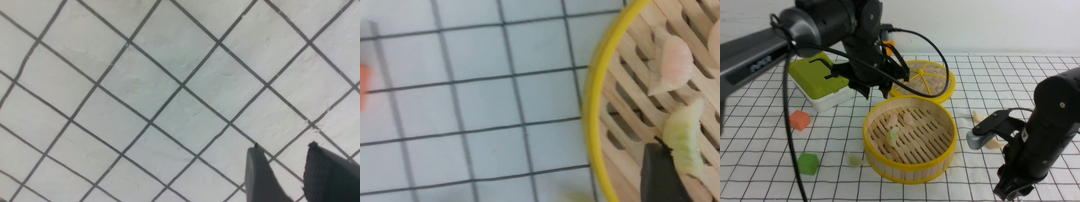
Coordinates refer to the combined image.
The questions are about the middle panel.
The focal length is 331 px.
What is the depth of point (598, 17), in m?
0.267
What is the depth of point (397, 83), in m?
0.265
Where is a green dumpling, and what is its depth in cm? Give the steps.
Position in the image: (683, 143)
Endpoints: (682, 105), (684, 172)
Span in the image = √((684 - 682)² + (172 - 105)²) = 67 px
Physical span ≈ 5.1 cm
Distance from the camera = focal length × physical span / span in the image = 331 × 5.1 / 67 = 25.2 cm
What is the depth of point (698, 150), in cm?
23.7
